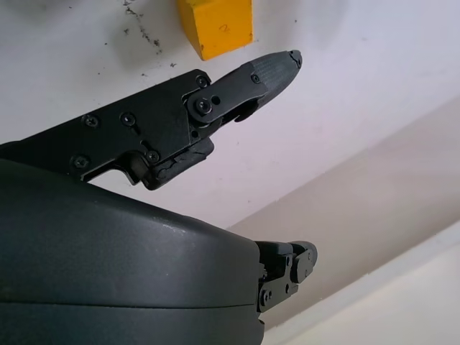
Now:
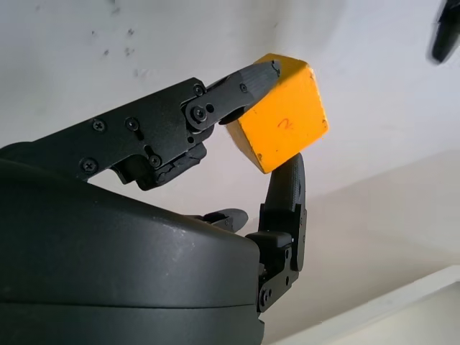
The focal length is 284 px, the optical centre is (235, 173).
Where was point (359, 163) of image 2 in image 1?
[393, 119]
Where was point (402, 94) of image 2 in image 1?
[431, 46]
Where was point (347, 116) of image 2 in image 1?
[376, 80]
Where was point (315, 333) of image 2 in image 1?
[373, 283]
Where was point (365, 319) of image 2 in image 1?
[419, 265]
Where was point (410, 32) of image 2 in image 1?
out of view
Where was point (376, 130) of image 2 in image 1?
[408, 85]
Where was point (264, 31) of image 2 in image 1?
[286, 30]
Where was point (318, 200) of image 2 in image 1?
[356, 160]
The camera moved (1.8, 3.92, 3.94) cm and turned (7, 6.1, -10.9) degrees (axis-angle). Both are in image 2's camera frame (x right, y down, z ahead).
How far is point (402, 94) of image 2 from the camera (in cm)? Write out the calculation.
Same point in image 1: (431, 46)
Lens distortion: small
Corrected for the turn = (431, 46) rotated by (-7, -6.1, 10.9) degrees = (398, 124)
Parallax in y = 124 - 94 = 30 px
Pixels from centre = 124 - 173 = -49 px
Depth = (focal length * move down - pixels from centre * move ahead) / parallax = (284 * 3.92 - (-49) * 3.94) / 30 = (1113.28 - (-193.06)) / 30 = 1306.34 / 30 = 43.5 cm
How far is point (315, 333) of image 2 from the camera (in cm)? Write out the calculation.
Same point in image 1: (373, 283)
Lens distortion: small
Corrected for the turn = (373, 283) rotated by (-7, -6.1, 10.9) degrees = (318, 342)
Parallax in y = 342 - 333 = 9 px, too small to triangulate
Estimated depth ~ 51.6 cm
